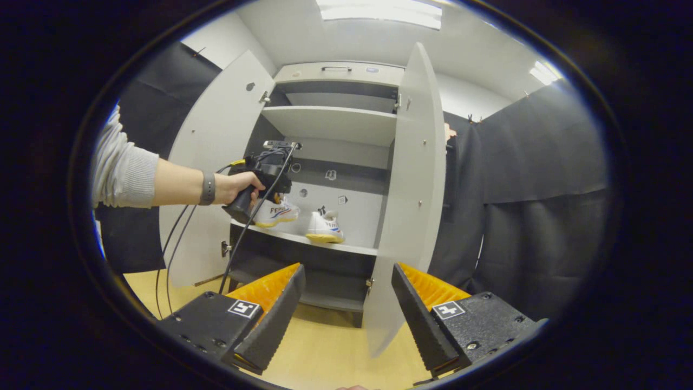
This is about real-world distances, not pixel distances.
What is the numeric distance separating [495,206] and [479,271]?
1.650 ft

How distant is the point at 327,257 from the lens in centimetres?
68.2

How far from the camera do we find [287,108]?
0.489 m

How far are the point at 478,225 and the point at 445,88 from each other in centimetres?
143.2

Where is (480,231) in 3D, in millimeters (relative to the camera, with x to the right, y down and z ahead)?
(899, 249, 905)

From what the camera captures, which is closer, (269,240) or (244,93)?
(244,93)

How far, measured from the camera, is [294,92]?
586 mm

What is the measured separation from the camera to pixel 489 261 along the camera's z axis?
2.538ft

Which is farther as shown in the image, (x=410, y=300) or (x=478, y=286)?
(x=478, y=286)

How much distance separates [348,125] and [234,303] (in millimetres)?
642

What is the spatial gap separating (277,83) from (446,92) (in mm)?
1472

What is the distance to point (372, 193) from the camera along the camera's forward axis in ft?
2.392

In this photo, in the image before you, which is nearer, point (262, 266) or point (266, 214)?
point (266, 214)

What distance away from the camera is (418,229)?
0.205 metres

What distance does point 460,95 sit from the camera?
1.097 metres

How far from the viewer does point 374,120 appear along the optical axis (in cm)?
51.6

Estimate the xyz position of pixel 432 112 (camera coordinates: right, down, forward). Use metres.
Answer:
(0.121, -0.140, 0.199)
